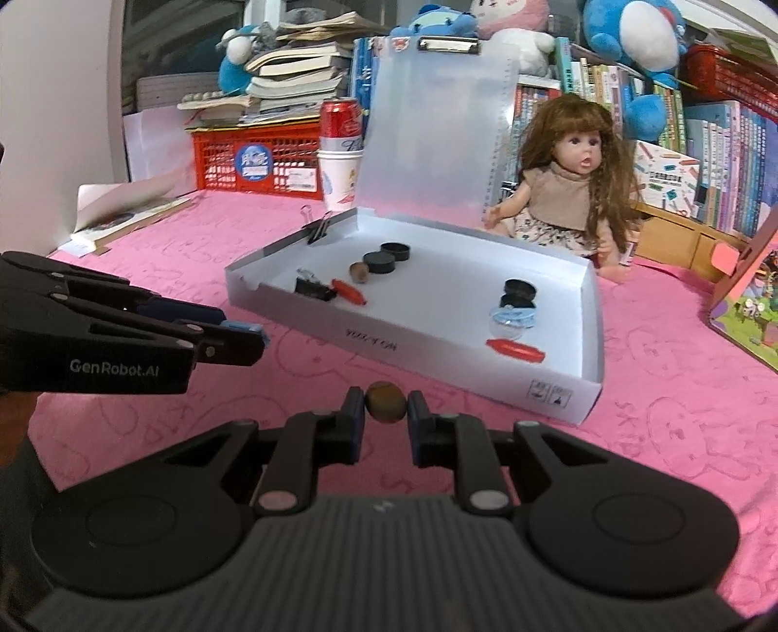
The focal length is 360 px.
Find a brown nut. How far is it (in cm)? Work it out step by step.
Position in the image: (385, 401)
Endpoints: (385, 381), (385, 423)
Size in the image = 423 - 381 = 42 px
True size ~ 1.4 cm
Distance from the camera = focal length * true size / size in the image = 360 * 1.4 / 42 = 12.0 cm
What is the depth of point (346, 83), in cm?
53.1
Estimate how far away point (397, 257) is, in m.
0.39
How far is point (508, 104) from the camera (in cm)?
44.3
